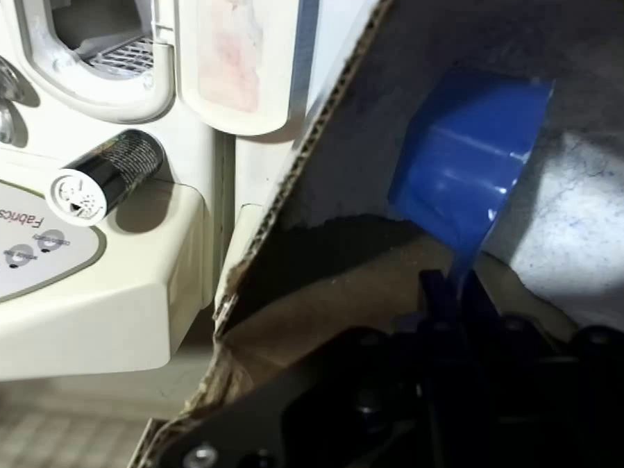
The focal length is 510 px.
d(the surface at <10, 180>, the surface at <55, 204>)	11 cm
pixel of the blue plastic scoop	<470, 152>
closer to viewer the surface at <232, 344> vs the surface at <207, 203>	the surface at <232, 344>
